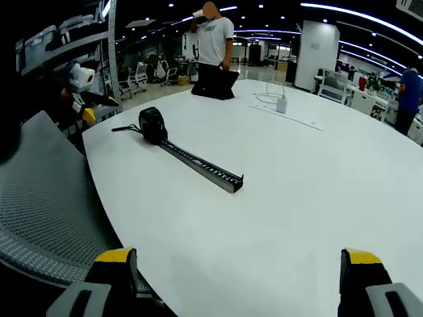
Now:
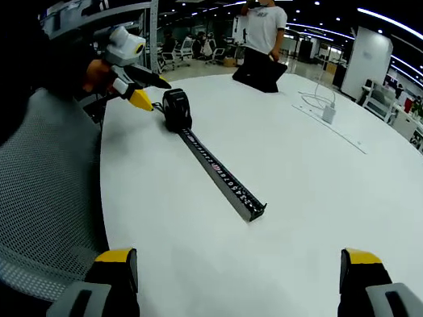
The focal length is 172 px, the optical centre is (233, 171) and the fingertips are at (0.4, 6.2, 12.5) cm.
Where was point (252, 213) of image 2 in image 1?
[234, 185]
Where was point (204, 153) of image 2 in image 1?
[184, 154]
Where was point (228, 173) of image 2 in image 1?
[207, 163]
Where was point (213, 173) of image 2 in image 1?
[195, 166]
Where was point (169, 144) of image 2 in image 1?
[152, 155]
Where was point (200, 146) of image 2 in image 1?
[179, 150]
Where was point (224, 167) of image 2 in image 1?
[204, 160]
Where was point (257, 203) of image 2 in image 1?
[236, 177]
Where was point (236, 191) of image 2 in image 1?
[217, 173]
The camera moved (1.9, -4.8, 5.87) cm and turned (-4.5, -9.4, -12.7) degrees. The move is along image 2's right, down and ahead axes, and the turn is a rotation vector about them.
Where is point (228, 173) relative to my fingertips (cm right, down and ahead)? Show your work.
In image 1: (207, 163)
Lens distortion: small
With the camera's turn undone = (207, 163) rotated by (4.5, 9.4, 12.7) degrees = (239, 147)
Disparity in y = 147 - 173 = -26 px
Pixels from centre = 147 - 171 = -24 px
Depth = (focal length * move down - pixels from centre * move ahead) / disparity = (172 * (-4.8) - (-24) * 5.87) / (-26) = (-825.6 - (-140.88)) / (-26) = -684.72 / (-26) = 26.3 cm
Right of the camera = (x - centre x) * depth / focal length = (228 - 233) * 26.3 / 172 = -0.8 cm
Down from the camera = (y - centre y) * depth / focal length = (173 - 171) * 26.3 / 172 = 0.3 cm
From the fingertips = (right, down, depth) - fingertips = (-0.8, 0.3, 26.3) - (0.4, 6.2, 12.5) = (-1.2, -5.9, 13.8) cm
If I closed now, would that point be between the fingertips? no
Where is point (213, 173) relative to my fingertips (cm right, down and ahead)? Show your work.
In image 1: (195, 166)
Lens distortion: small
With the camera's turn undone = (195, 166) rotated by (4.5, 9.4, 12.7) degrees = (227, 148)
Disparity in y = 148 - 173 = -25 px
Pixels from centre = 148 - 171 = -23 px
Depth = (focal length * move down - pixels from centre * move ahead) / disparity = (172 * (-4.8) - (-23) * 5.87) / (-25) = (-825.6 - (-135.01)) / (-25) = -690.59 / (-25) = 27.6 cm
Right of the camera = (x - centre x) * depth / focal length = (213 - 233) * 27.6 / 172 = -3.2 cm
Down from the camera = (y - centre y) * depth / focal length = (173 - 171) * 27.6 / 172 = 0.3 cm
From the fingertips = (right, down, depth) - fingertips = (-3.2, 0.3, 27.6) - (0.4, 6.2, 12.5) = (-3.6, -5.9, 15.1) cm
If I closed now, would that point be between the fingertips? no
